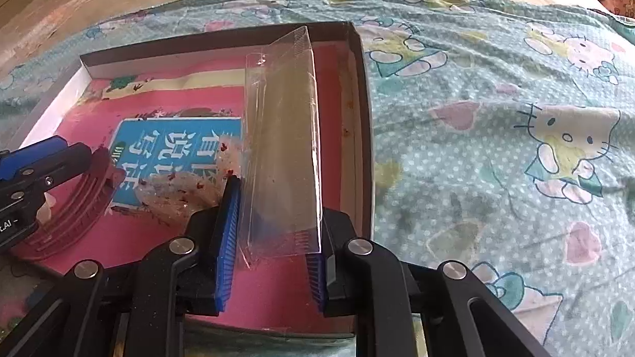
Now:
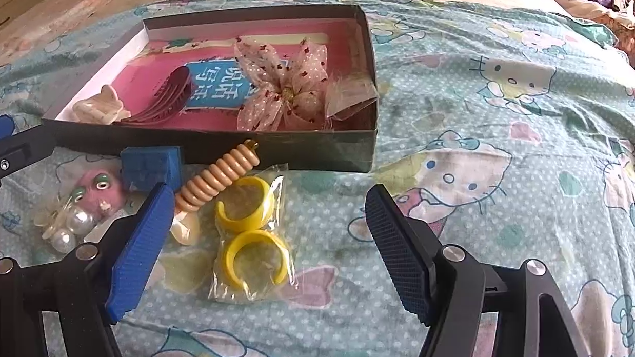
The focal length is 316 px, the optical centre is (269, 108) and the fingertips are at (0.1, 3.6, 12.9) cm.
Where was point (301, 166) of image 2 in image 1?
[248, 349]
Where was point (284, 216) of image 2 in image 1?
out of view
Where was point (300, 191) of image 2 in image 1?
out of view
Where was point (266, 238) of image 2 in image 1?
out of view
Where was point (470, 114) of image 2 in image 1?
[514, 220]
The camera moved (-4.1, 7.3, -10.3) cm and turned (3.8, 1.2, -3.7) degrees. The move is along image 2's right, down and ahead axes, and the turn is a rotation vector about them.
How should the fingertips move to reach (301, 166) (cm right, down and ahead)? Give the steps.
Match in image 1: (248, 349)
Lens distortion: too large to triangulate
Depth: about 21.0 cm
Right of the camera: about 2.2 cm
Down from the camera: about 4.0 cm
From the fingertips = (right, down, depth) - fingertips = (2.2, 4.0, 21.0) - (0.1, 3.6, 12.9) = (2.1, 0.4, 8.1) cm
Between the fingers? no
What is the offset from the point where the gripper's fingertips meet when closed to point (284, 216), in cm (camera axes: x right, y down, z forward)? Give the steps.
Match in image 1: out of view, so can't triangulate
Depth: about 18.4 cm
Right of the camera: about 0.9 cm
Down from the camera: about 6.6 cm
From the fingertips = (right, down, depth) - fingertips = (0.9, 6.6, 18.4) - (0.1, 3.6, 12.9) = (0.8, 3.0, 5.5) cm
Between the fingers? no
